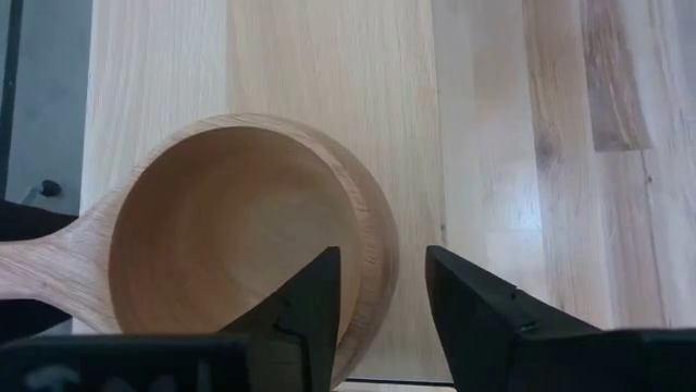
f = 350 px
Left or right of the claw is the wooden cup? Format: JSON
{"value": "left"}
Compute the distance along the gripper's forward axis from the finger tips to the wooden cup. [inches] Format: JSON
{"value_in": 1.6}
